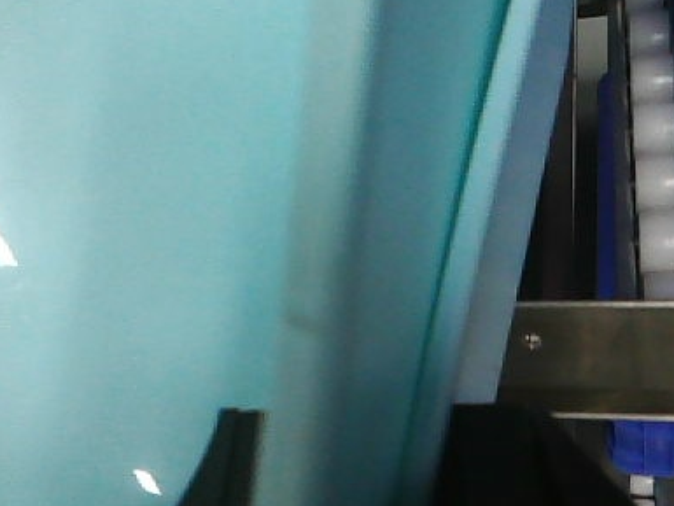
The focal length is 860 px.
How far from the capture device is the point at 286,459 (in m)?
0.084

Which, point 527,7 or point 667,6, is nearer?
point 527,7

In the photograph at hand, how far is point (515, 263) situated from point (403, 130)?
0.074 meters

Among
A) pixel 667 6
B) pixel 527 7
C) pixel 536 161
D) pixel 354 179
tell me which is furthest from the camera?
pixel 667 6

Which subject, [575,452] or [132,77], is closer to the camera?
[575,452]

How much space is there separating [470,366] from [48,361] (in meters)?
0.105

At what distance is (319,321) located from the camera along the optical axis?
8.0 centimetres

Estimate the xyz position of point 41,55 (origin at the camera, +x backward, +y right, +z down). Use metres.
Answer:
(-0.183, -0.062, -0.041)

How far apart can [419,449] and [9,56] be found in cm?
13.4

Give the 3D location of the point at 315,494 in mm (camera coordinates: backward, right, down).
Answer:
(-85, -2, 23)

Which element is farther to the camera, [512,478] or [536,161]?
[536,161]

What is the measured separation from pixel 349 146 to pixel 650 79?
428mm

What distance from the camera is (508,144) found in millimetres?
109

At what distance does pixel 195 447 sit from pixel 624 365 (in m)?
0.263

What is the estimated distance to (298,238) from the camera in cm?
8.0

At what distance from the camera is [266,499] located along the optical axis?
0.290 ft

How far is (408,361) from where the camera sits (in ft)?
0.315

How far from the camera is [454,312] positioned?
10.1 centimetres

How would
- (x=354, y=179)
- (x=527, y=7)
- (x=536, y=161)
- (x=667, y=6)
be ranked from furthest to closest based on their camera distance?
1. (x=667, y=6)
2. (x=536, y=161)
3. (x=527, y=7)
4. (x=354, y=179)

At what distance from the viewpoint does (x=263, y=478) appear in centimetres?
8.9

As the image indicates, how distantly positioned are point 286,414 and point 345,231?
19mm

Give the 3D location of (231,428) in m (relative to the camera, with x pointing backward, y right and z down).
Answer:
(-0.104, -0.012, 0.021)

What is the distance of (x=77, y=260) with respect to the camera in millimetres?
181
